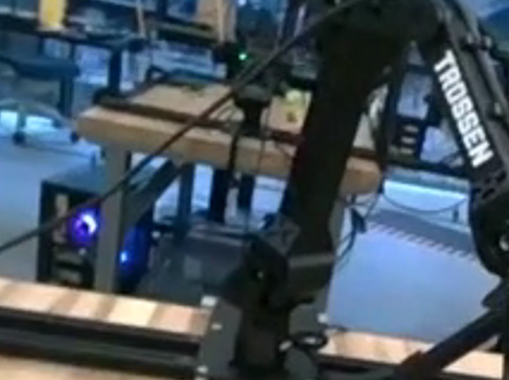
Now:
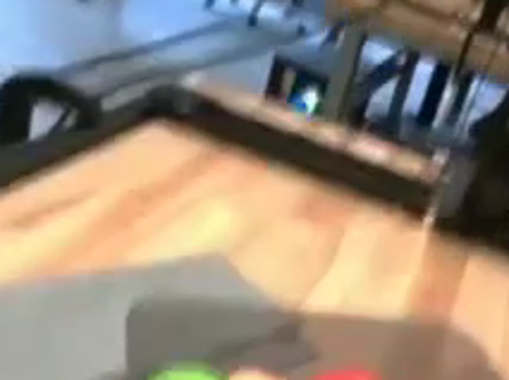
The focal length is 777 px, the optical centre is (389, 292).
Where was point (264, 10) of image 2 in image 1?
[29, 124]
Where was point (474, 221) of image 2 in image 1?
[247, 373]
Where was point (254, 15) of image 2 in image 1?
[20, 131]
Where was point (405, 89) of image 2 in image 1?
[189, 187]
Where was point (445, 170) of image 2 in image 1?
[213, 318]
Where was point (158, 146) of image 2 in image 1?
out of view
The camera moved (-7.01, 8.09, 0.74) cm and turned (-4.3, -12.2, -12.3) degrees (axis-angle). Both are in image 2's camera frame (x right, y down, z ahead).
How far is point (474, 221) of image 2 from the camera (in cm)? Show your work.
Match in image 1: (247, 373)
Lens distortion: small
Without the rotation = (247, 373) rotated by (4.3, 12.2, 12.3) degrees = (406, 300)
Disparity in y = 300 - 221 = 79 px
Pixels from centre = 300 - 292 = 8 px
Depth = (focal length × move down - pixels from centre × move ahead) / disparity = (777 × 8.09 - 8 × 0.74) / 79 = (6285.93 - 5.92) / 79 = 6280.01 / 79 = 79.5 cm
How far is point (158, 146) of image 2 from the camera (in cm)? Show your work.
Match in image 1: out of view, so can't triangulate
Depth by eye ≈ 75.5 cm
